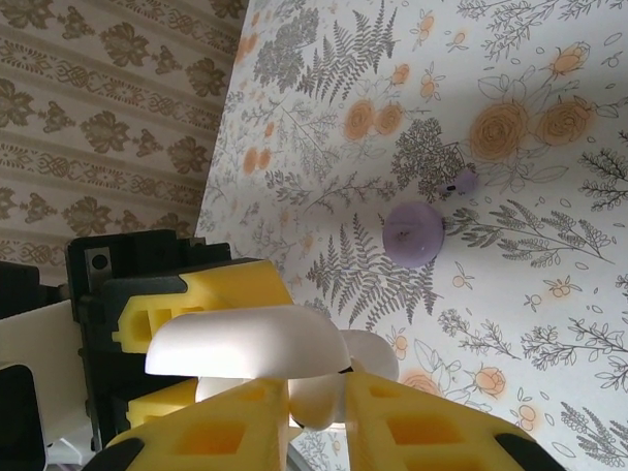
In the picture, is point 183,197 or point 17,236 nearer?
point 17,236

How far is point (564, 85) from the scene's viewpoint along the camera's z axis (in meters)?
0.239

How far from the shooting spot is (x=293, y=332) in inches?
3.44

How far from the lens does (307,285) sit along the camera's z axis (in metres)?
0.411

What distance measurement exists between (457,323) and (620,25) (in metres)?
0.196

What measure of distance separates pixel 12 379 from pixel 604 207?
273 mm

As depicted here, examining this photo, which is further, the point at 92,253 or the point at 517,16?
the point at 517,16

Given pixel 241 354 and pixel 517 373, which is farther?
pixel 517 373

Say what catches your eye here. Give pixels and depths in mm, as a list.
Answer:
- earbud [313,399]: 92 mm

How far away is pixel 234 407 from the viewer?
73 millimetres

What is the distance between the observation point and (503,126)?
26.7 centimetres

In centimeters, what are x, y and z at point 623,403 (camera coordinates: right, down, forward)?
(15.0, 8.1, 19.4)

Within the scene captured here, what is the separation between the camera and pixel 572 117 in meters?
0.233

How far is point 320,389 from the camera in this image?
9.2cm

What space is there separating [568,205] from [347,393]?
8.05 inches

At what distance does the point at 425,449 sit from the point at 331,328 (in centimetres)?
3.5

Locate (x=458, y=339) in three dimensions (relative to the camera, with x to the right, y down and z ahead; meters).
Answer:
(0.096, 0.069, 0.269)

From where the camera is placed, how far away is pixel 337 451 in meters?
0.340
